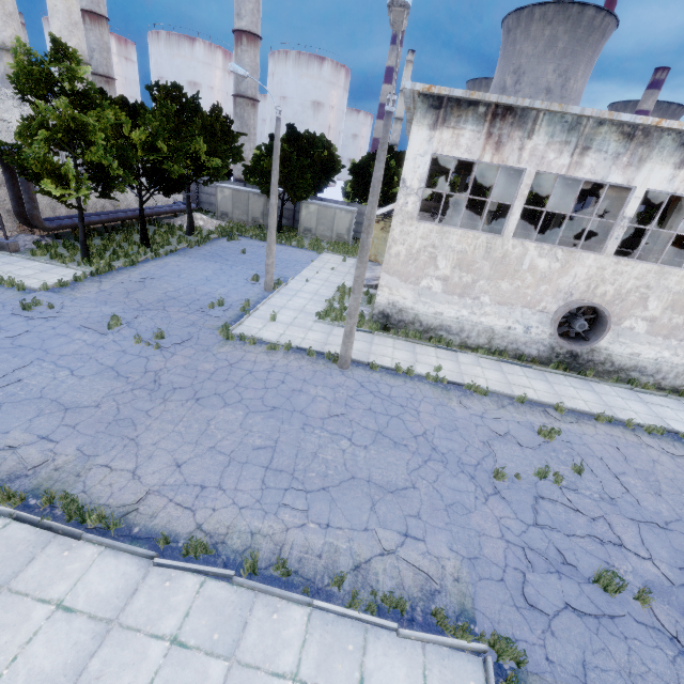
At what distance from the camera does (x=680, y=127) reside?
38.5 feet

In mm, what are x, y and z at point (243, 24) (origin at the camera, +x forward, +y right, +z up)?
(67938, -19638, 63161)

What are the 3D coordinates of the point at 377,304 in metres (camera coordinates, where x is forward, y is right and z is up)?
(16.78, 1.76, 1.86)

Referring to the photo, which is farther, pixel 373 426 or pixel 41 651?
pixel 373 426

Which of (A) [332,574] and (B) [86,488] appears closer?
(A) [332,574]

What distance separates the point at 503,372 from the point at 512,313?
2806mm

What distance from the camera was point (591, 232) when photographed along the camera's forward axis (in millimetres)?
29766

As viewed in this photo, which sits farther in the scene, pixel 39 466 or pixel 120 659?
pixel 39 466

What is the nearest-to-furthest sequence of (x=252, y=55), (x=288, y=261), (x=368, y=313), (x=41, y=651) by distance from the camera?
1. (x=41, y=651)
2. (x=368, y=313)
3. (x=288, y=261)
4. (x=252, y=55)

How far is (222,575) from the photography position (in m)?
6.27

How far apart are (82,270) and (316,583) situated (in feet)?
64.2

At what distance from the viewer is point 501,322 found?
16078 mm

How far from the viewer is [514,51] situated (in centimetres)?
7919

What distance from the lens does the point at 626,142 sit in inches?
492

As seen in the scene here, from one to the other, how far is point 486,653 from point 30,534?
336 inches

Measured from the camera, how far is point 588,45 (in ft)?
244

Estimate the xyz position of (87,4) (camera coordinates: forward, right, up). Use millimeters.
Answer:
(72188, -53802, 71172)

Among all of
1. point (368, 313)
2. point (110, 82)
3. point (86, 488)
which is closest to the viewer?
point (86, 488)

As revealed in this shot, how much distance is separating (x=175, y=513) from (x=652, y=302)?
1907 cm

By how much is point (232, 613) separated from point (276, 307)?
45.2ft

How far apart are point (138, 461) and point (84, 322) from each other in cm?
839

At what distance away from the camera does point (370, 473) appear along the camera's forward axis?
8977mm

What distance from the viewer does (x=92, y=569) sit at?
6059mm
